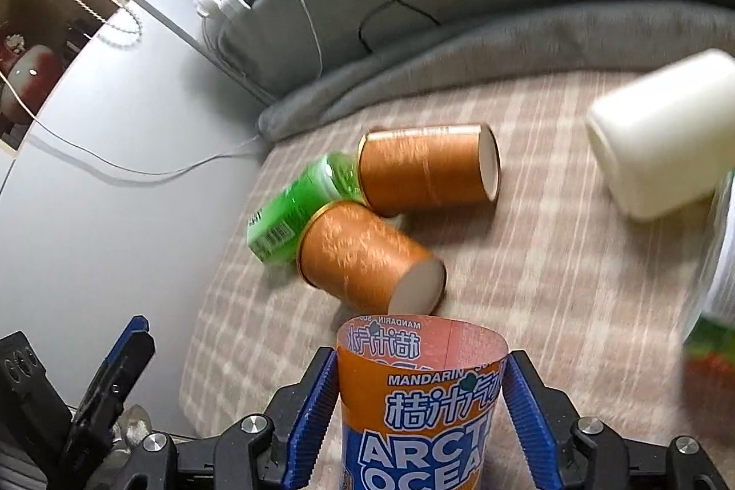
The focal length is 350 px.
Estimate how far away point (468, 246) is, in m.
0.240
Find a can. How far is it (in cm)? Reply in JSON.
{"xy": [420, 381], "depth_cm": 9.4}
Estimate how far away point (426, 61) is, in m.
0.307
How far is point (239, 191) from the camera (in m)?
0.545
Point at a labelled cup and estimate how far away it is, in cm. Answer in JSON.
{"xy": [439, 165], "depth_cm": 21.3}
